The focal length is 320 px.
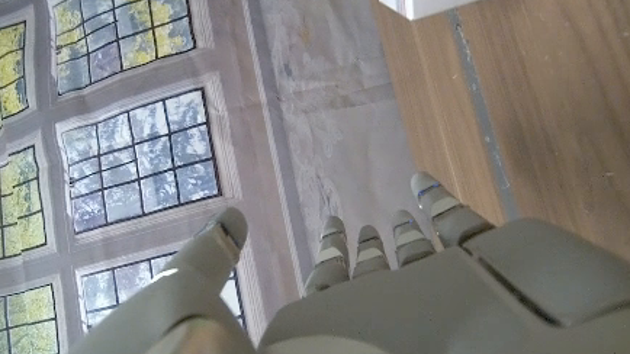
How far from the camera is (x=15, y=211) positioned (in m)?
0.59

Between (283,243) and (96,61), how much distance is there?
1.458ft

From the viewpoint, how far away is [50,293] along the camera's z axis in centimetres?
55.3

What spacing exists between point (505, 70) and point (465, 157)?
10.6 cm

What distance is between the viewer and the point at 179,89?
543mm

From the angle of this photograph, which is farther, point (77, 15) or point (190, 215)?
point (77, 15)

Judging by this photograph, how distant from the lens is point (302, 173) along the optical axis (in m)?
0.51

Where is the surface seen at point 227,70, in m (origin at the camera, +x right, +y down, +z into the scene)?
(-0.143, -0.159, 0.537)

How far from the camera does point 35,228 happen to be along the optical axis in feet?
1.89

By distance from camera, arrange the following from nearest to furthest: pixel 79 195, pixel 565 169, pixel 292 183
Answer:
pixel 565 169 → pixel 292 183 → pixel 79 195

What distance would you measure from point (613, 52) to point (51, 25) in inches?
31.77

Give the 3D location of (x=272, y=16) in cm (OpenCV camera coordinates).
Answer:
(-7.0, -24.2, 54.6)

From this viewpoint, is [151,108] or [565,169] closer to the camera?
[565,169]

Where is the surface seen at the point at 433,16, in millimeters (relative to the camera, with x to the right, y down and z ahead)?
(105, -130, 291)

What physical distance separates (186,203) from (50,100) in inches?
12.74

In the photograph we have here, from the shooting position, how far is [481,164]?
261 mm

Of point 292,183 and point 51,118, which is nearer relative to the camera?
point 292,183

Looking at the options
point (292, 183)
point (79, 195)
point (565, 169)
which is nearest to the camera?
point (565, 169)

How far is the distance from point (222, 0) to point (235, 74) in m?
0.12

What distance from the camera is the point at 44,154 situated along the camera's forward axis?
581 millimetres

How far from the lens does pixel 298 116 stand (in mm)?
519

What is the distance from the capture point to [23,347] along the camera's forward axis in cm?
57.4

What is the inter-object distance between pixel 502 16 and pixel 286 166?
361mm
